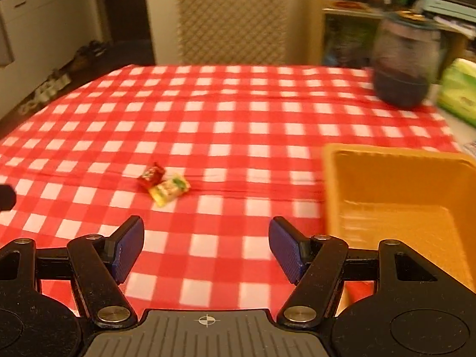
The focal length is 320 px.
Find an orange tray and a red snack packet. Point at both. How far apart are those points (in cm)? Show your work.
Orange tray: pixel (435, 202), depth ≈ 31.7 cm
Red snack packet: pixel (151, 177), depth ≈ 38.8 cm
Difference across the image ≈ 35.4 cm
Depth difference = 38.8 - 31.7 = 7.1 cm
Total distance = √(difference across the image² + depth difference²) = √(35.4² + 7.1²) = 36.1 cm
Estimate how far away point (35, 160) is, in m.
0.46
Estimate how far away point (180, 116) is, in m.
0.53
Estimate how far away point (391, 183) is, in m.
0.32
